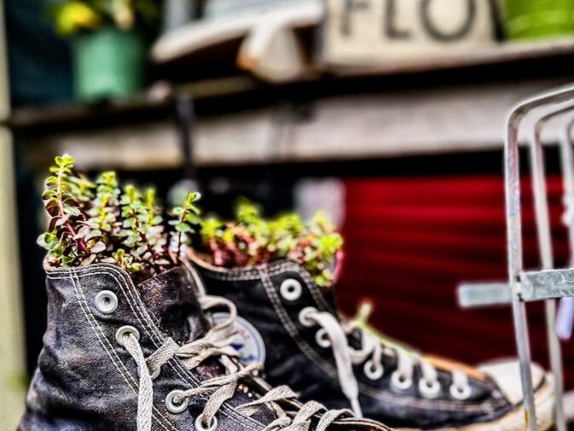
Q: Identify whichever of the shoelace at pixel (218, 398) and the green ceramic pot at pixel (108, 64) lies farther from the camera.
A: the green ceramic pot
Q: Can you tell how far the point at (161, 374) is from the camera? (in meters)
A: 0.556 m
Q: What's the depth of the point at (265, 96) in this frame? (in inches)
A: 43.5 in
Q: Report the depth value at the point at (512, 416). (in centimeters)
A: 70.5 cm
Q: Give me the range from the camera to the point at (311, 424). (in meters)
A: 0.562 m
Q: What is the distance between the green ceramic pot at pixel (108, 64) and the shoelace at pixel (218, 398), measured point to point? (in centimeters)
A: 97.7 cm
